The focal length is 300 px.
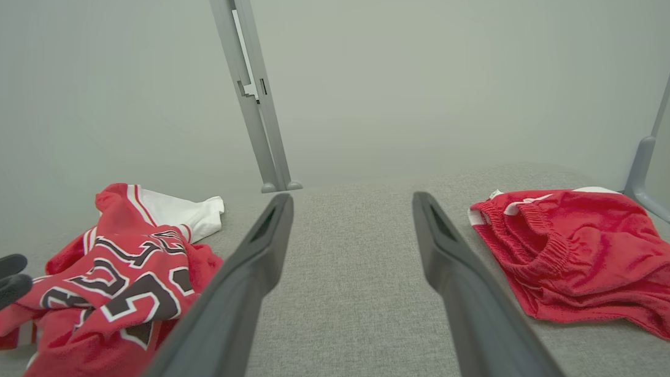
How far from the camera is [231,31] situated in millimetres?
628

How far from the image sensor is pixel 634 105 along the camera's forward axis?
2.276 ft

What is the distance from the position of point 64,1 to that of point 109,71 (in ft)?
0.51

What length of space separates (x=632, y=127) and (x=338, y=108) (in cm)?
74.5

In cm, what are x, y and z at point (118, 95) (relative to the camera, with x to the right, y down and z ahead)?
(-50.1, -21.5, 68.7)

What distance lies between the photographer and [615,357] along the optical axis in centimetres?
19.8

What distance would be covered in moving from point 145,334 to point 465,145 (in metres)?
0.73

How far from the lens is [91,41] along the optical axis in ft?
2.07

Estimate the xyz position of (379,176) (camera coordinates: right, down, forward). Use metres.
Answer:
(0.114, -0.030, 0.778)

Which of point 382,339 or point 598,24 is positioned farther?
point 598,24

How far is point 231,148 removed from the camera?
0.75 metres

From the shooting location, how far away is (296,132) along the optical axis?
72.2cm

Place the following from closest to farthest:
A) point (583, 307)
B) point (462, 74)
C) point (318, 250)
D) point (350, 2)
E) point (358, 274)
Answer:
1. point (583, 307)
2. point (358, 274)
3. point (318, 250)
4. point (350, 2)
5. point (462, 74)

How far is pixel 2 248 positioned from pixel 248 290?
0.59 m

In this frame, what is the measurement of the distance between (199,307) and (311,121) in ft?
2.19

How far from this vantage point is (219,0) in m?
0.60

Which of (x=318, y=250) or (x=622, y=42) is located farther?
(x=622, y=42)

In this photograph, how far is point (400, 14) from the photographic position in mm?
603

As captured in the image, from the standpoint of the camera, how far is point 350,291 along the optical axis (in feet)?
0.90

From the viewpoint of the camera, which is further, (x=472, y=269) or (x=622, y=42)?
(x=622, y=42)

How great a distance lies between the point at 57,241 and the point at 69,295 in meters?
0.33

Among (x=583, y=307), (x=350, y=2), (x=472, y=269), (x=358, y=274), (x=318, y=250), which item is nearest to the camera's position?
(x=472, y=269)

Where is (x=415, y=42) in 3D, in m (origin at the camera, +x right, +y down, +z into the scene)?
(0.170, -0.311, 0.628)
